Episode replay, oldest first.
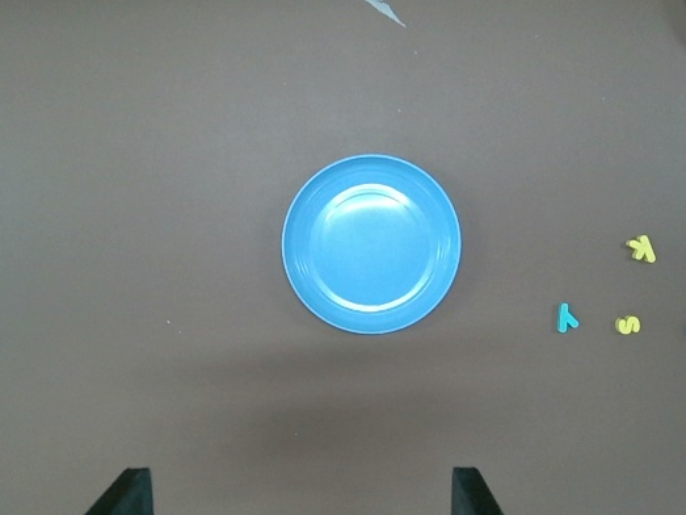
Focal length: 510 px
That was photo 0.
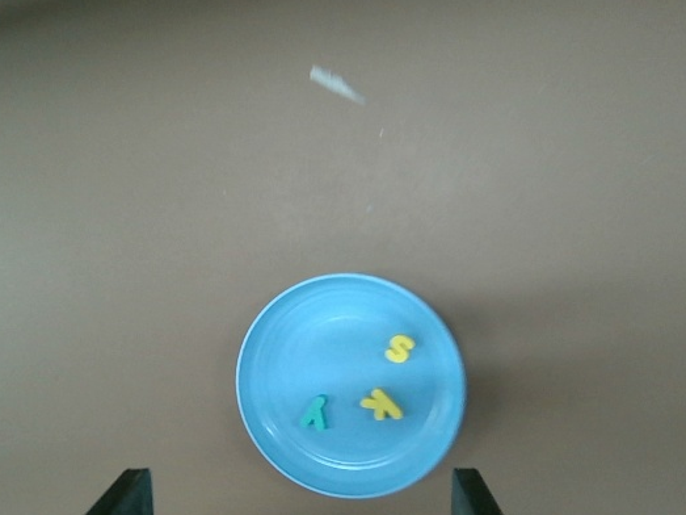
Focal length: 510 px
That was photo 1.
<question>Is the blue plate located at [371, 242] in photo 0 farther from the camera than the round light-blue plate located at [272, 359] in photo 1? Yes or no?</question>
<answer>yes</answer>
